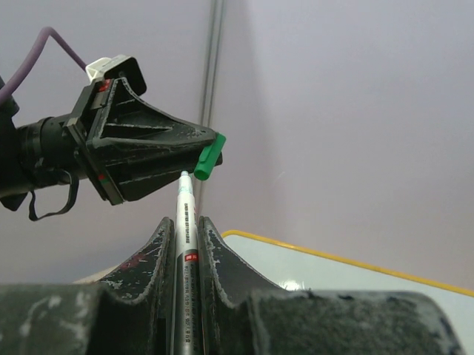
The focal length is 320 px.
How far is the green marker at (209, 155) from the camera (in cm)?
22.2
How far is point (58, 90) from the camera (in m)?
0.621
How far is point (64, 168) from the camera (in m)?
0.257
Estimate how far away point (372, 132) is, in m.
0.673
